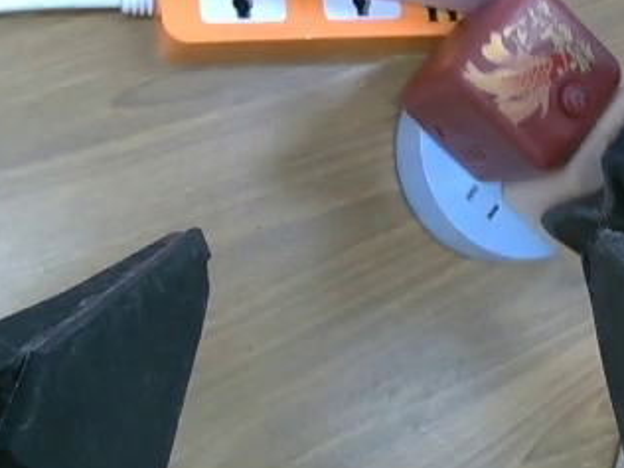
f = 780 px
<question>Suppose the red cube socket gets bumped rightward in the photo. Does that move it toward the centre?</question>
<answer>no</answer>
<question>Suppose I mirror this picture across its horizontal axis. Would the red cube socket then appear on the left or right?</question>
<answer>right</answer>
